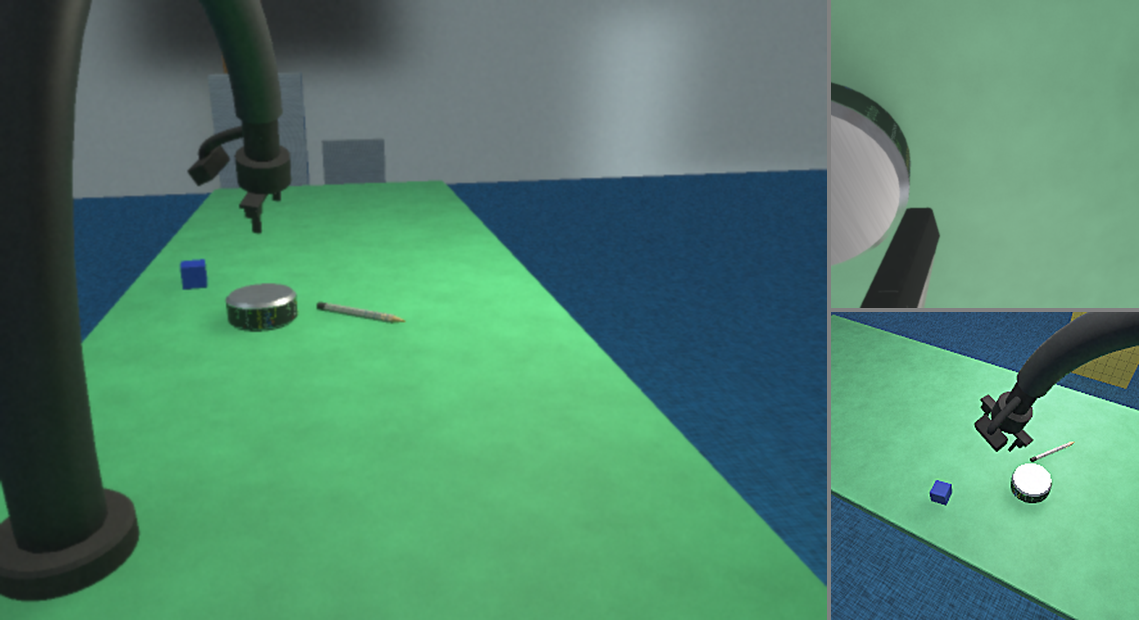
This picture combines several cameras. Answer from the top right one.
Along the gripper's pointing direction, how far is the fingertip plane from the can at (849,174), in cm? About 4.7 centimetres.
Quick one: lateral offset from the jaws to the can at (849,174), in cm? Left by 8.9 centimetres.
